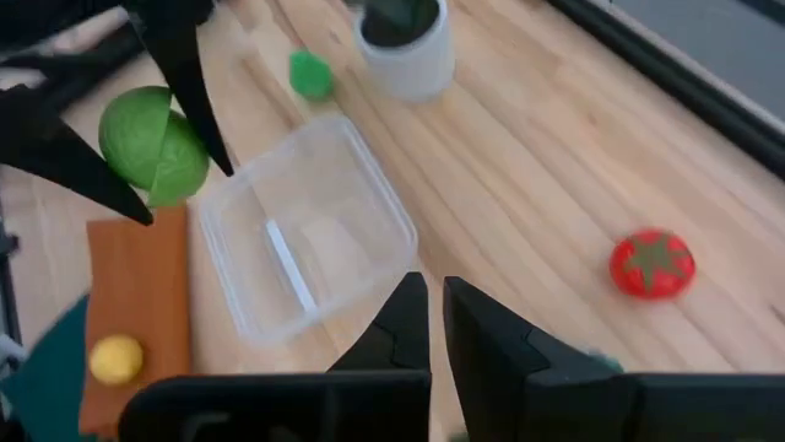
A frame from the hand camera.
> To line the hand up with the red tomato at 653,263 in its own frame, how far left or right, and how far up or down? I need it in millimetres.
To line the gripper up with the red tomato at 653,263 in its own frame, it should move 178 mm to the right and 70 mm down.
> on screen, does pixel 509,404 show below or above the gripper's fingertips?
In the camera image, pixel 509,404 is below the gripper's fingertips.
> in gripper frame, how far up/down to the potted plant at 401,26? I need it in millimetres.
The TCP, moving up or down in the tool frame to center on the potted plant at 401,26, needs to go 100 mm up.
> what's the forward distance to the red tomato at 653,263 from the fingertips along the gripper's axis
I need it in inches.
It's 6.4 in.
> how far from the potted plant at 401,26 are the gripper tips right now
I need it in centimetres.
The fingertips are 34.0 cm from the potted plant at 401,26.
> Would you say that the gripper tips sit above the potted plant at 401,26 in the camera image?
No.
